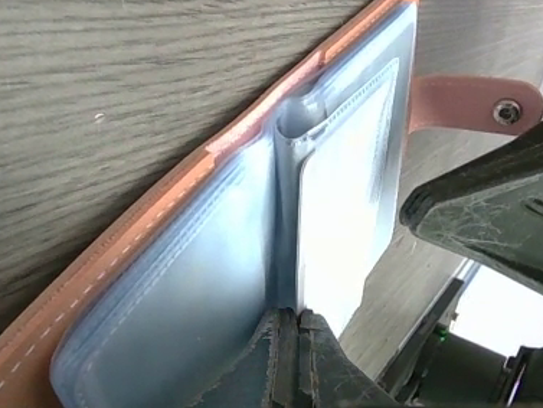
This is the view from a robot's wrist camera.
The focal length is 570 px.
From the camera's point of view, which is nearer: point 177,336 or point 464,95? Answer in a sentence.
Of point 177,336 and point 464,95, the camera is closer to point 177,336.
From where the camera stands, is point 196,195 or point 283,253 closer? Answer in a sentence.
Measured from the camera, the closer of point 196,195 and point 283,253 is point 196,195.
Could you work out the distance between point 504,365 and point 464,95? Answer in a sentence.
Point 504,365 and point 464,95 are 29cm apart.
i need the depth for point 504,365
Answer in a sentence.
The distance from the camera to point 504,365 is 41cm.
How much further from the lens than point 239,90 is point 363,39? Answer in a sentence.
The depth offset of point 363,39 relative to point 239,90 is 3cm.
